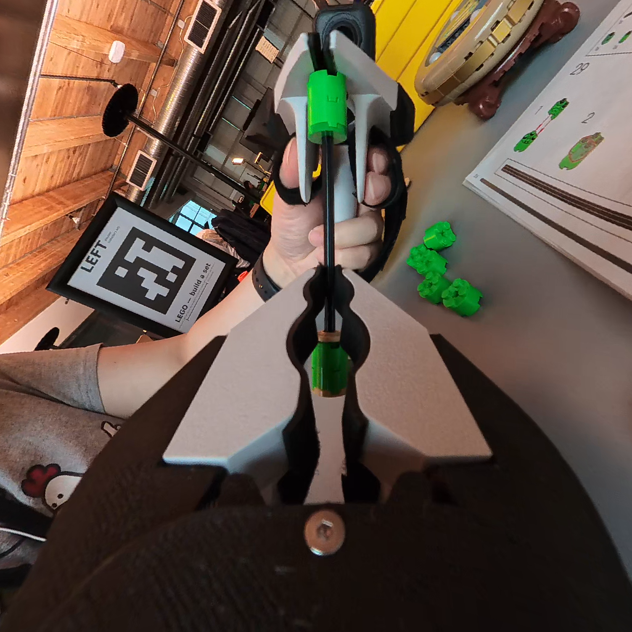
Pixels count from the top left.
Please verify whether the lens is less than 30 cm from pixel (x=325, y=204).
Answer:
Yep
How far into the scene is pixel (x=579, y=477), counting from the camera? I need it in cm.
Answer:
The depth is 9.4 cm.
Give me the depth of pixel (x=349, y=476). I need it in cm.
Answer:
Around 18.0 cm.
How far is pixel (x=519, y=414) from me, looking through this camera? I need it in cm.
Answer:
About 7.1 cm.
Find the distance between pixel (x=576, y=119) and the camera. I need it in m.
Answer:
Around 0.153 m.
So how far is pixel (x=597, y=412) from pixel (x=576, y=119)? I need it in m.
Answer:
Roughly 0.143 m in a straight line.
